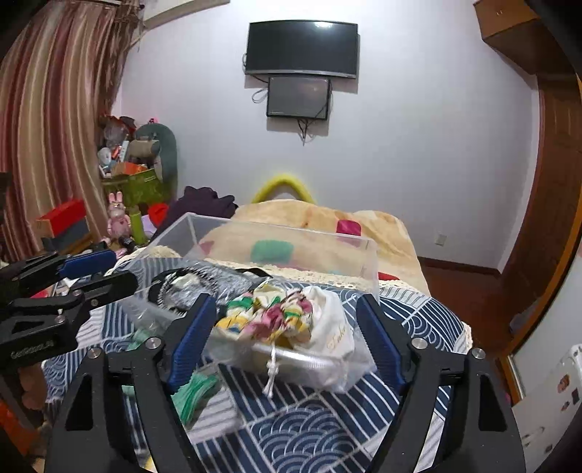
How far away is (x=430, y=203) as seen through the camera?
138.9cm

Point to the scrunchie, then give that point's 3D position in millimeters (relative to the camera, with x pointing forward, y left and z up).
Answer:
(269, 316), at (152, 11, -52)

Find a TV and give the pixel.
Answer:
(301, 47)

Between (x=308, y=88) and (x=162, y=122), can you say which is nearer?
(x=308, y=88)

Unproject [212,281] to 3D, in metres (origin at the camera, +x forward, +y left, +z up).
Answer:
(0.219, 0.074, -0.039)

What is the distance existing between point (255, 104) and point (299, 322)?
1.544 metres

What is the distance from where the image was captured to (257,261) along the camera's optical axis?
0.309m

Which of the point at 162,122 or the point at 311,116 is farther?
the point at 162,122

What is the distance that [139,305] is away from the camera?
0.169 meters

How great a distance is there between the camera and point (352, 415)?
0.491 ft

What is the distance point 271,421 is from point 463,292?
186.6 centimetres

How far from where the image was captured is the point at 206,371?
0.617 feet

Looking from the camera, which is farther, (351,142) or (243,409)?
(351,142)

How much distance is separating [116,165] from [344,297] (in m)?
1.653

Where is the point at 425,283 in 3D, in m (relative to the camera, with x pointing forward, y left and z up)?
(0.583, -0.426, -0.124)

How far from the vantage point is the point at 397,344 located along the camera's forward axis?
0.070 m

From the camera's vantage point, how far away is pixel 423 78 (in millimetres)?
986

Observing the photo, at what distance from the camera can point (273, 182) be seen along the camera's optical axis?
5.055 ft

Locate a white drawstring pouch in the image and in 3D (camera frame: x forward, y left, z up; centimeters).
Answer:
(335,327), at (18.4, -4.3, -7.5)

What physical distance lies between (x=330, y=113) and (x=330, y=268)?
132.4 cm
